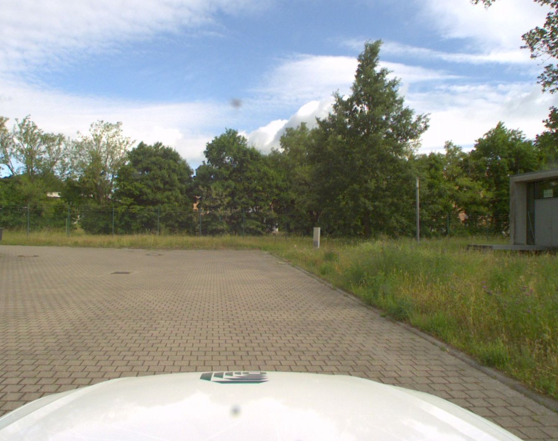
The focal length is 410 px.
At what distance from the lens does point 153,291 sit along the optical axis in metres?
8.79

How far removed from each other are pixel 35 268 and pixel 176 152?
102ft

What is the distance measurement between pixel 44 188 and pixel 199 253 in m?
24.5

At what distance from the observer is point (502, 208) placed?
147 feet

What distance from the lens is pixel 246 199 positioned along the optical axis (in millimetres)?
39877

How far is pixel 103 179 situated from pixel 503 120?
1713 inches

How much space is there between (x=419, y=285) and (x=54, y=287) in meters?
7.87

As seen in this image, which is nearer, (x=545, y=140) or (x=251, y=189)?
(x=545, y=140)

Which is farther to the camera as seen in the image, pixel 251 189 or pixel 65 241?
pixel 251 189

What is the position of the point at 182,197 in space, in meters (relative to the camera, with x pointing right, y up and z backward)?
(-10.12, 2.31, -40.41)

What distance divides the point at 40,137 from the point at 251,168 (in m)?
22.3

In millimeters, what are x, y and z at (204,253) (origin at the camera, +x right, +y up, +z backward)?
(-3924, -1657, -20311)

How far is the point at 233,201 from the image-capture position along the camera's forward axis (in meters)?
40.5

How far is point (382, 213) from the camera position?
26.4 metres

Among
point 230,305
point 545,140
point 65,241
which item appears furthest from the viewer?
point 65,241

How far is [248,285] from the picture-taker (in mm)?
9850

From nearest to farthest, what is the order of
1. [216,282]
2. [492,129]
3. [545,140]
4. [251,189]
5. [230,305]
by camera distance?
1. [230,305]
2. [216,282]
3. [545,140]
4. [251,189]
5. [492,129]

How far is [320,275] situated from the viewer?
11.2m

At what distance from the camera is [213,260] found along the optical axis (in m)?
16.8

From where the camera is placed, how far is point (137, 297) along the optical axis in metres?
8.00

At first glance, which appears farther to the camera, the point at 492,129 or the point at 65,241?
the point at 492,129

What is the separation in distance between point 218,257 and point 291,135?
27.4 meters

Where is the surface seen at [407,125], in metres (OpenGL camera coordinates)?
(7.52, 5.67, -25.72)
